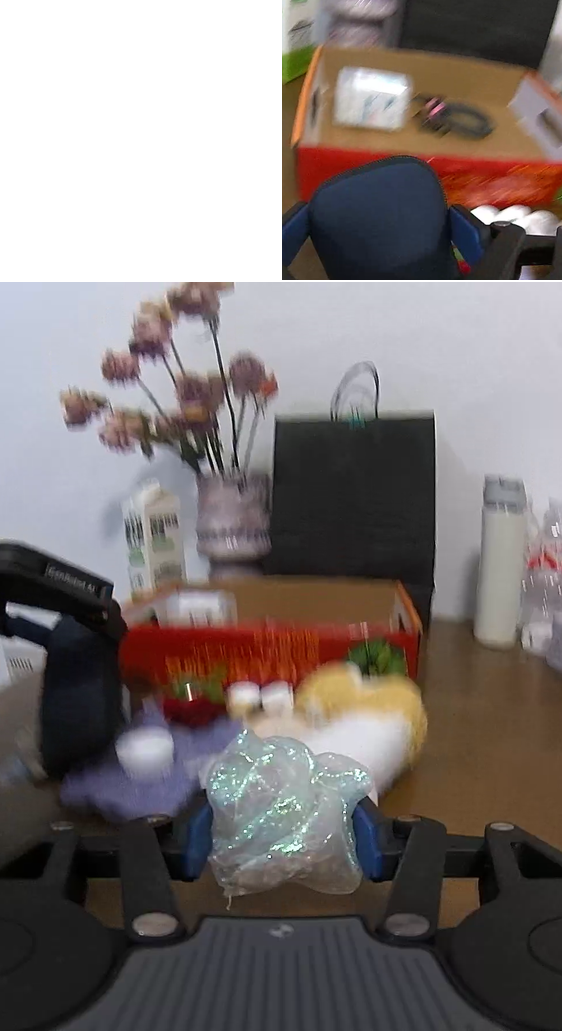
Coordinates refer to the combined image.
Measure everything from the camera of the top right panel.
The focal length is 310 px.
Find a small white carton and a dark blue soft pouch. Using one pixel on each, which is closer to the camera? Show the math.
Small white carton: pixel (372, 99), depth ≈ 34.8 cm
Dark blue soft pouch: pixel (376, 199), depth ≈ 12.9 cm
Compare the depths: 12.9 < 34.8
Closer to the camera: dark blue soft pouch
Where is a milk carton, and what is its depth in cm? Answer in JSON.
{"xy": [285, 12], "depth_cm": 39.0}
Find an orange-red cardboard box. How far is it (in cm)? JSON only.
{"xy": [467, 174], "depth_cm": 25.4}
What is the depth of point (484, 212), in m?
0.276
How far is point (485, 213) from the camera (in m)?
0.274
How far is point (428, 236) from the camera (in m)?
0.128
